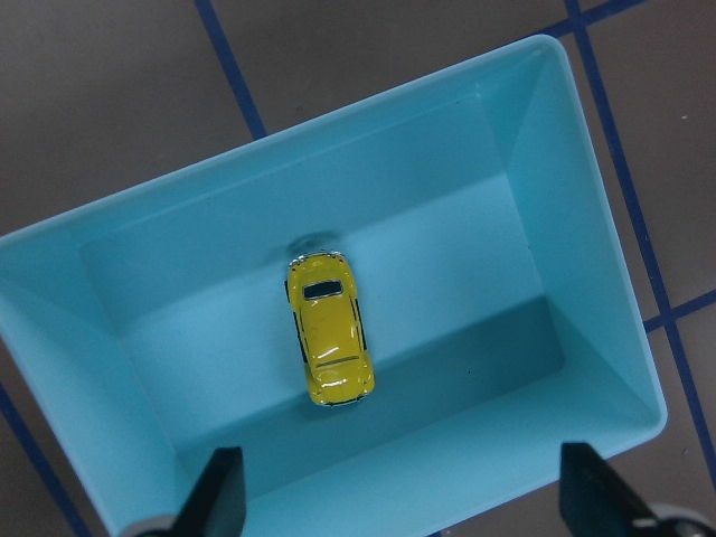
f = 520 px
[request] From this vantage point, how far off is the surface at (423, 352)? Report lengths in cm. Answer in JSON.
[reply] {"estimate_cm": 38.4}
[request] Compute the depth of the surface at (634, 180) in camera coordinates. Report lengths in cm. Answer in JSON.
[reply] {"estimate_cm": 38.8}
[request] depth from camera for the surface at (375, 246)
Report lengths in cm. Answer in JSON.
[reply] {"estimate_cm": 37.0}
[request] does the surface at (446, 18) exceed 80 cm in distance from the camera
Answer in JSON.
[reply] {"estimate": false}
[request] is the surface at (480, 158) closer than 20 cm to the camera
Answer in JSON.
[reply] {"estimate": false}
